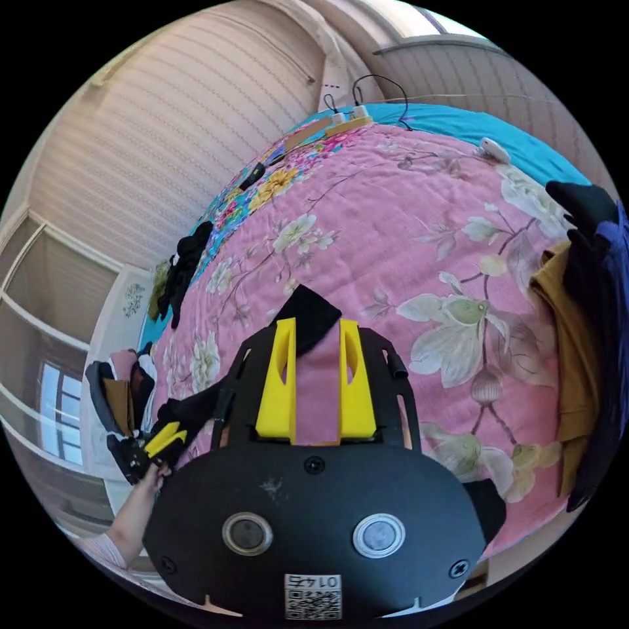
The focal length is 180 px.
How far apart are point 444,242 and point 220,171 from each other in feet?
5.665

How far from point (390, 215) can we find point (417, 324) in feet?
0.539

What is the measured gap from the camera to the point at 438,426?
4.84 inches

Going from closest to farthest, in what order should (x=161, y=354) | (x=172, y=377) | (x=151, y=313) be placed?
(x=172, y=377) → (x=161, y=354) → (x=151, y=313)

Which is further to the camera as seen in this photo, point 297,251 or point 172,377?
point 172,377

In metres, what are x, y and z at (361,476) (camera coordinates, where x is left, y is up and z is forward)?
(-0.013, -0.044, 0.040)

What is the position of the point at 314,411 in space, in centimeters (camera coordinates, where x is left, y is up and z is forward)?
(0.1, -10.3, 19.2)

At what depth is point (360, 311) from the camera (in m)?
0.204

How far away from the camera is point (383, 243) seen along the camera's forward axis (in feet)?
0.713

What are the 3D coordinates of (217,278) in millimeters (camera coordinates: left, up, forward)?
(283, 120, 477)

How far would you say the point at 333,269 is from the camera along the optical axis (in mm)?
251

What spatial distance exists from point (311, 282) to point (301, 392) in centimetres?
15.3

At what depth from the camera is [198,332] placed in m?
0.448

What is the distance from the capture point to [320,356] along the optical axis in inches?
8.25

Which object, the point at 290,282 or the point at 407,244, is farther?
the point at 290,282

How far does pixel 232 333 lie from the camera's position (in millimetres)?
343

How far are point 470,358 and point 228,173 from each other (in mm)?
1814

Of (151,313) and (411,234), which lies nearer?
(411,234)

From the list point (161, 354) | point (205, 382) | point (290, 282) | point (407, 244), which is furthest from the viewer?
point (161, 354)

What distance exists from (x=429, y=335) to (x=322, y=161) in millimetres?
555

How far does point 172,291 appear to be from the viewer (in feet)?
2.503

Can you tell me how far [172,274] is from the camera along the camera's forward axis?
0.763 meters

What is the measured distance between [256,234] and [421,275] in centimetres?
40.3
